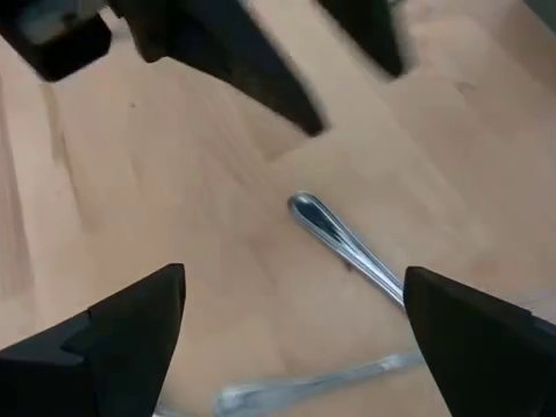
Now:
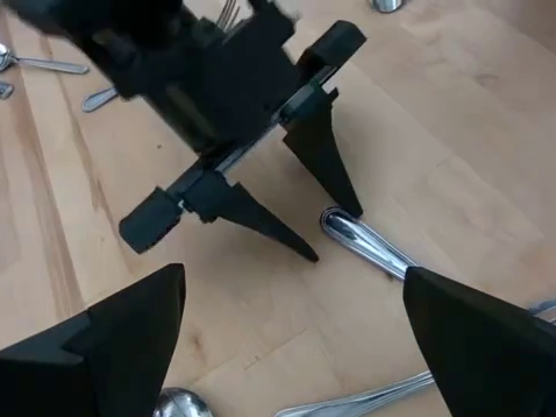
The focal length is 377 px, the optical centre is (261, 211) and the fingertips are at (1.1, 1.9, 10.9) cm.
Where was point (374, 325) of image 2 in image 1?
[328, 313]
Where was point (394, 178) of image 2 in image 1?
[365, 171]
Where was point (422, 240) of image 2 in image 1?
[383, 235]
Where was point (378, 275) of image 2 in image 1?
[337, 264]
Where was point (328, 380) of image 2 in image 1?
[274, 361]
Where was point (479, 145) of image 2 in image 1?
[449, 150]
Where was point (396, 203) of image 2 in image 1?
[363, 195]
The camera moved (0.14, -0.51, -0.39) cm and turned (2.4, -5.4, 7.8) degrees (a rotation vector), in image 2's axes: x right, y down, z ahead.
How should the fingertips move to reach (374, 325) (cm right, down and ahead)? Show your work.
In image 1: (328, 313)
Lens distortion: small
Corrected for the turn = (328, 313) rotated by (-2.4, 5.4, -7.8) degrees = (381, 320)
Shift in x = 381 − 374 = 7 px, too small to triangulate
Depth by eye ≈ 21.7 cm
Right of the camera = (x − centre x) × depth / focal length = (374 − 261) × 21.7 / 377 = 6.5 cm
Down from the camera = (y − centre y) × depth / focal length = (325 − 211) × 21.7 / 377 = 6.6 cm
Offset = (right, down, depth) − fingertips = (6.5, 6.6, 21.7) − (1.1, 1.9, 10.9) = (5.4, 4.7, 10.8) cm
Is that point where the fingertips would close? no
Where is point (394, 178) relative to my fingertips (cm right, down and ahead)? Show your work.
In image 1: (365, 171)
Lens distortion: small
Corrected for the turn = (365, 171) rotated by (-2.4, 5.4, -7.8) degrees = (398, 169)
Shift in y = 169 − 178 = -9 px, too small to triangulate
Depth by eye ≈ 24.8 cm
Right of the camera = (x − centre x) × depth / focal length = (394 − 261) × 24.8 / 377 = 8.7 cm
Down from the camera = (y − centre y) × depth / focal length = (178 − 211) × 24.8 / 377 = -2.2 cm
Offset = (right, down, depth) − fingertips = (8.7, -2.2, 24.8) − (1.1, 1.9, 10.9) = (7.6, -4.1, 13.9) cm
Is that point where the fingertips would close? no
